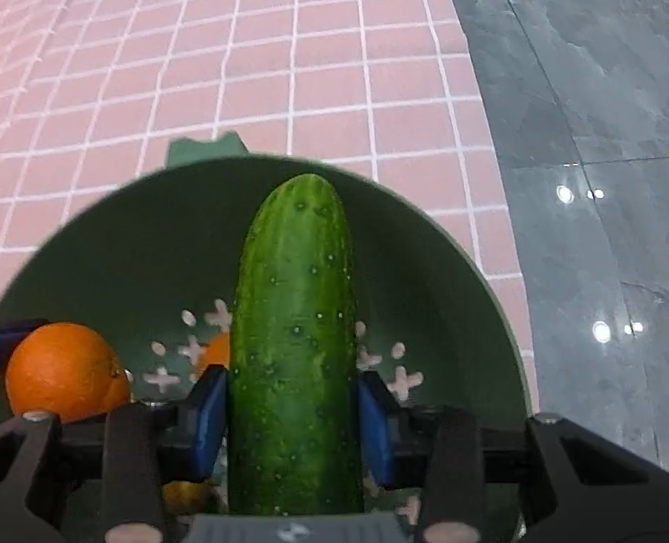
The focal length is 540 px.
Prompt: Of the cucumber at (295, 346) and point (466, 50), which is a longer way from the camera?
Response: Point (466, 50).

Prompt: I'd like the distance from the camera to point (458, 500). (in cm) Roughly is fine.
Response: About 7 cm.

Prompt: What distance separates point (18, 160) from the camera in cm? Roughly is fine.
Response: Estimated at 33 cm.

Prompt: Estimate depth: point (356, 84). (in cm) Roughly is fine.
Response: Around 32 cm.

